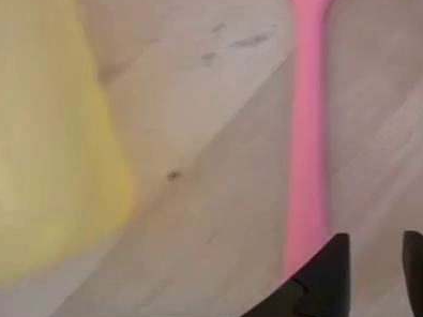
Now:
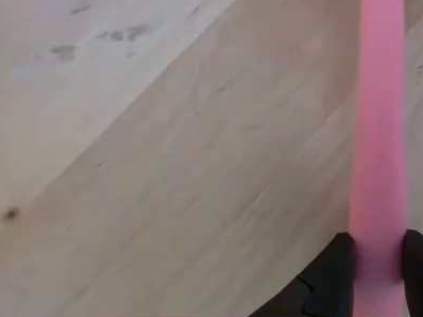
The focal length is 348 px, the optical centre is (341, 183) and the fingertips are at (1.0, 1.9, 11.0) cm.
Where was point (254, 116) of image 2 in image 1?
[343, 102]
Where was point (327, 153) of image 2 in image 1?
[399, 137]
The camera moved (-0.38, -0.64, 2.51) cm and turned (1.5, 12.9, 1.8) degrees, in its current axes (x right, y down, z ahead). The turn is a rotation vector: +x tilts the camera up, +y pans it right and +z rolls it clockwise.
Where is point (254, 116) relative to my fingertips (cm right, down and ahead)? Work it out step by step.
Same point in image 1: (343, 102)
Lens distortion: small
Without the rotation = (343, 102) rotated by (-1.5, -12.9, -1.8) degrees = (261, 111)
Shift in x = 261 - 254 = 7 px, too small to triangulate
Depth ~ 11.3 cm
Right of the camera = (x - centre x) * depth / focal length = (254 - 341) * 11.3 / 348 = -2.8 cm
Down from the camera = (y - centre y) * depth / focal length = (116 - 183) * 11.3 / 348 = -2.2 cm
From the fingertips = (right, down, depth) - fingertips = (-2.8, -2.2, 11.3) - (1.0, 1.9, 11.0) = (-3.8, -4.1, 0.3) cm
If I closed now, would that point be between the fingertips? no
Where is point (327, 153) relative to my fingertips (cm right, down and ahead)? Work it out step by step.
Same point in image 1: (399, 137)
Lens distortion: small
Without the rotation = (399, 137) rotated by (-1.5, -12.9, -1.8) degrees = (319, 146)
Shift in x = 319 - 327 = -8 px, too small to triangulate
Depth ~ 11.7 cm
Right of the camera = (x - centre x) * depth / focal length = (327 - 341) * 11.7 / 348 = -0.5 cm
Down from the camera = (y - centre y) * depth / focal length = (153 - 183) * 11.7 / 348 = -1.0 cm
From the fingertips = (right, down, depth) - fingertips = (-0.5, -1.0, 11.7) - (1.0, 1.9, 11.0) = (-1.5, -2.9, 0.7) cm
If I closed now, would that point be between the fingertips? no
